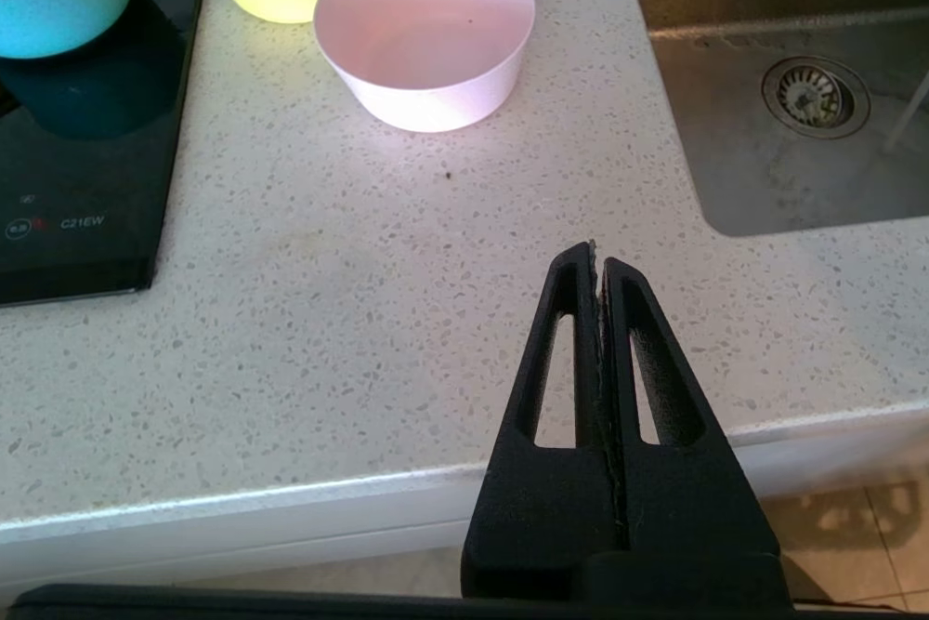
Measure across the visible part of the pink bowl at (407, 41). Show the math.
Real size ≈ 11.7 cm
Endpoints: (317, 41), (527, 41)
Apparent size = 527 − 317 = 210 px
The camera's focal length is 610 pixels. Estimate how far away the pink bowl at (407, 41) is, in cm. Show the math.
Depth = focal length × real size ÷ apparent size = 610 × 11.7 ÷ 210 = 34.0 cm
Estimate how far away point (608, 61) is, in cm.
37.1
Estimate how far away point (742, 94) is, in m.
0.640
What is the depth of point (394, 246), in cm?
31.3
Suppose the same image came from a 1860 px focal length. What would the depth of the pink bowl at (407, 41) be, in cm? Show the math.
Depth = focal length × real size ÷ apparent size = 1860 × 11.7 ÷ 210 = 103.6 cm
